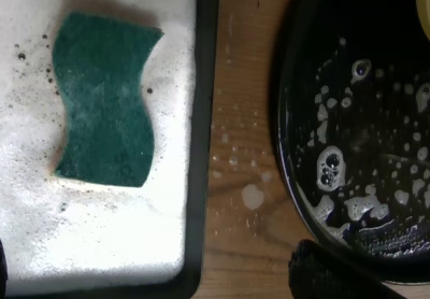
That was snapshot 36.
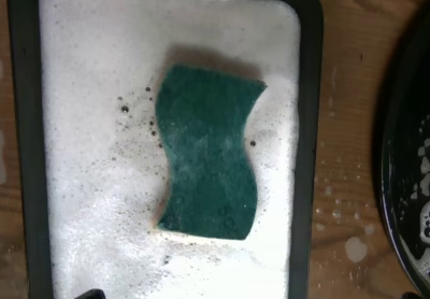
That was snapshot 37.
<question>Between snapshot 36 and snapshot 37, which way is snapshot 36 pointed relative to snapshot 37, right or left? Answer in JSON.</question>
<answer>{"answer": "right"}</answer>
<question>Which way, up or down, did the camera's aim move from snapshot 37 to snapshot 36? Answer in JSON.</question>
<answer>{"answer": "down"}</answer>
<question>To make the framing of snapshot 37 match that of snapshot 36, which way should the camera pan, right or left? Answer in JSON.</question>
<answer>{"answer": "right"}</answer>
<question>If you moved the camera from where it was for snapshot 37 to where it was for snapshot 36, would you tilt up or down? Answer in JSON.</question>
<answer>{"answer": "down"}</answer>
